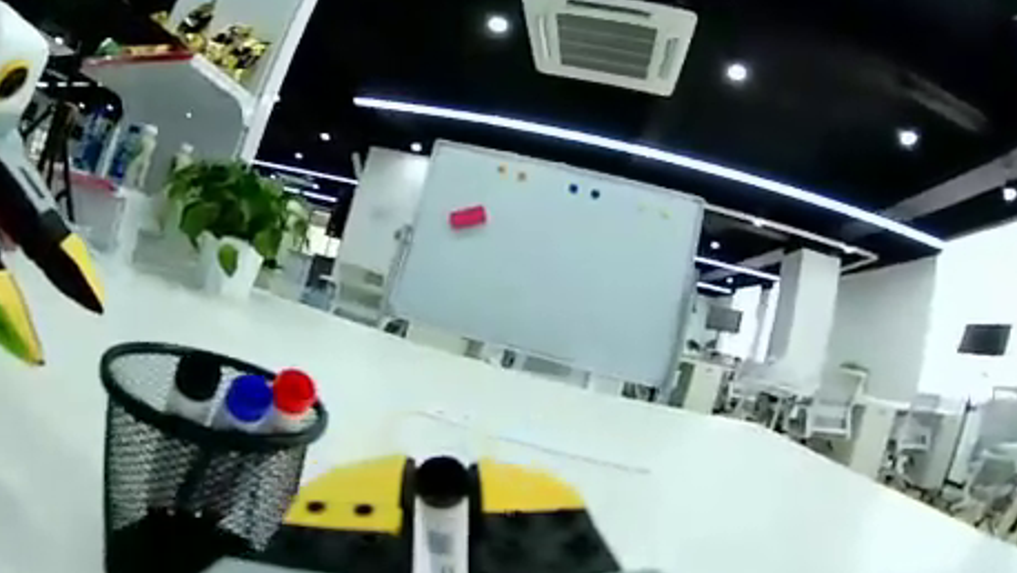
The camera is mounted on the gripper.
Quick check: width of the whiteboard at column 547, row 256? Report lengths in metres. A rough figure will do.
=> roughly 0.58 m
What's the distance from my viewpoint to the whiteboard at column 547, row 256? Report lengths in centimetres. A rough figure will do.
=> roughly 139 cm
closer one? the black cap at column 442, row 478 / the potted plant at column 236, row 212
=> the black cap
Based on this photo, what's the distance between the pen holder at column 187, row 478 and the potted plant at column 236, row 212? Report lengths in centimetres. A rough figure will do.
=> roughly 88 cm
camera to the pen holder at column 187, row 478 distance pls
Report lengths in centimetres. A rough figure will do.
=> roughly 11 cm
